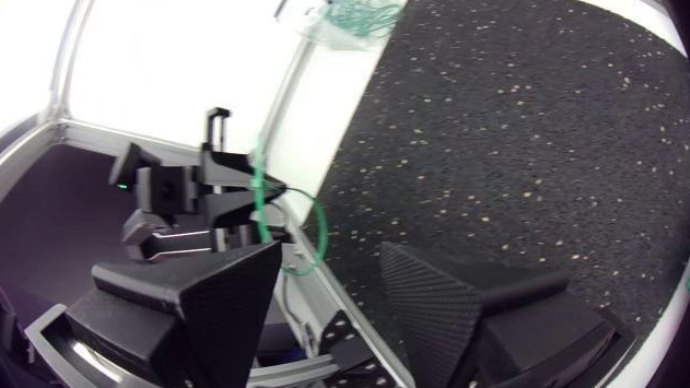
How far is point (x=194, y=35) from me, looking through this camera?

505mm

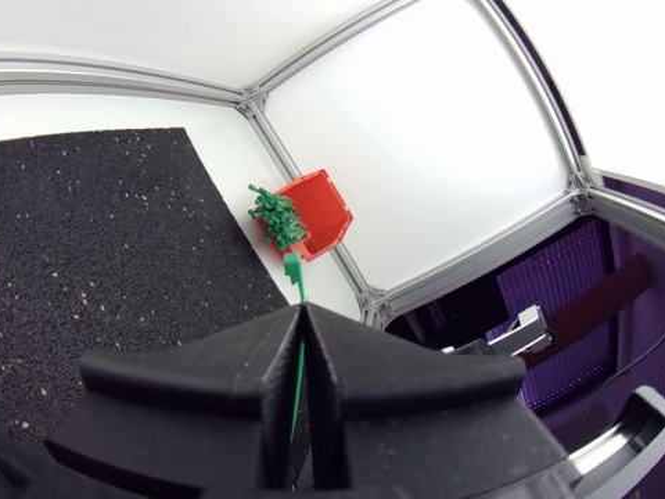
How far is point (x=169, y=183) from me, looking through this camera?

402mm

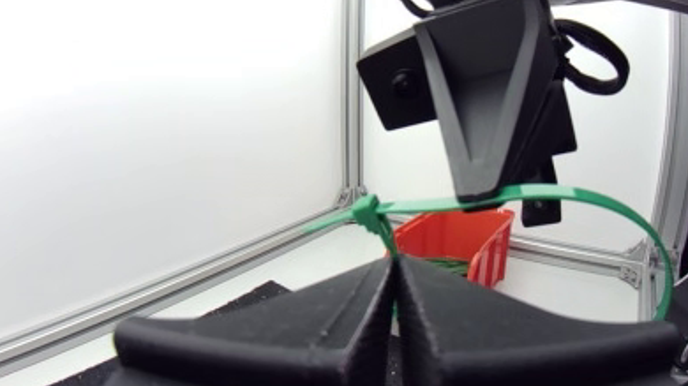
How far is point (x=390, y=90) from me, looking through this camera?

198mm

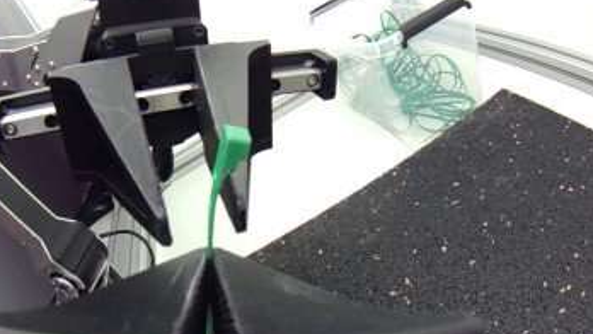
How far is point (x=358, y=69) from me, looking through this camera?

523mm

